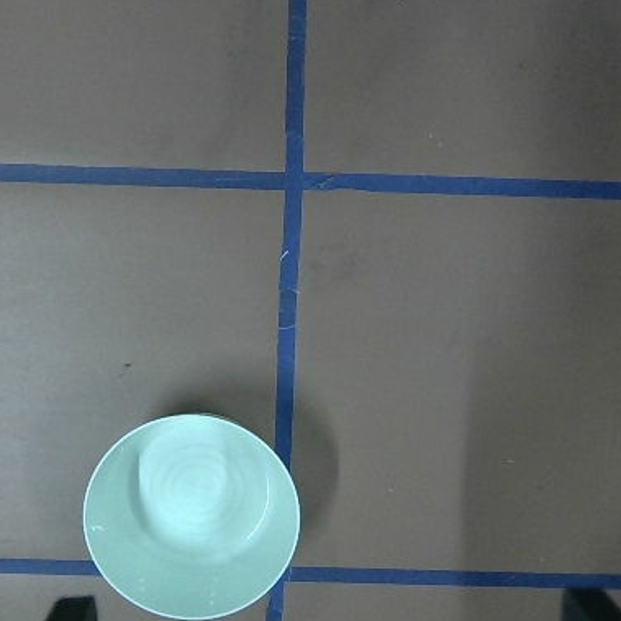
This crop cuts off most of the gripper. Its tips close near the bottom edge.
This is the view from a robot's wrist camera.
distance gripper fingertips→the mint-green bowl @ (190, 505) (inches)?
12.0
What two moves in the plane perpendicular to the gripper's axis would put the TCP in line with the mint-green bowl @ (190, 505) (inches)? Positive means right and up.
-2.4, -2.8
